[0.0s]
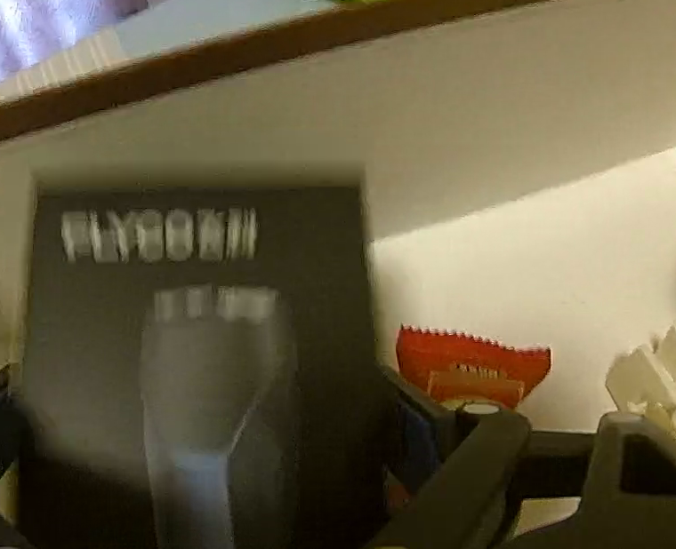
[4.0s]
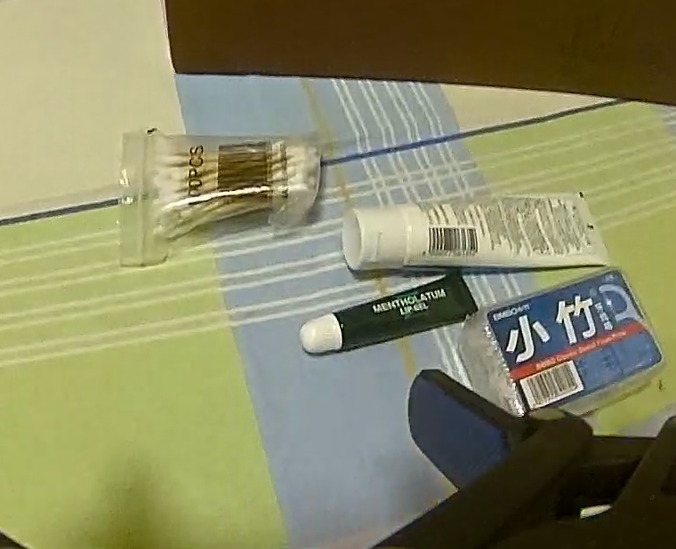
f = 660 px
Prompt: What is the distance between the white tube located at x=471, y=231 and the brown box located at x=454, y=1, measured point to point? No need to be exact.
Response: 111 mm

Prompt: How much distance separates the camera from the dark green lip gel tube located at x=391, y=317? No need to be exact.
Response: 274 mm

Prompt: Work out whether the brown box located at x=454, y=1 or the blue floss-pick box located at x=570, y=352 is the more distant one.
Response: The brown box

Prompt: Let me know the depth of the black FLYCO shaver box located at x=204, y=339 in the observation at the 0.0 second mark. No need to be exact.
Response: 114 mm

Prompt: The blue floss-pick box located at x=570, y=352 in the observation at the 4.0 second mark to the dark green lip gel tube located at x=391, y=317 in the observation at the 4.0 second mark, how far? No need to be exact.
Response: 75 mm

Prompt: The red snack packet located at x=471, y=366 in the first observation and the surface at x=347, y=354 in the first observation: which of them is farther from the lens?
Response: The red snack packet located at x=471, y=366 in the first observation

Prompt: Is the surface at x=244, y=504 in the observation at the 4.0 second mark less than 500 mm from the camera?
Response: Yes

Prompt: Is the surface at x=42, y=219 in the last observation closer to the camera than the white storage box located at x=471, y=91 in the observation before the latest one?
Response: No

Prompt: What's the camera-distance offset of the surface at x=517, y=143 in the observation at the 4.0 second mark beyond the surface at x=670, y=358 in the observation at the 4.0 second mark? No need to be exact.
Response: 50 mm

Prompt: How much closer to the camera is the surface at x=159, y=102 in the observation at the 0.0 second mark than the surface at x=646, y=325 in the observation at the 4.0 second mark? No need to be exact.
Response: 110 mm

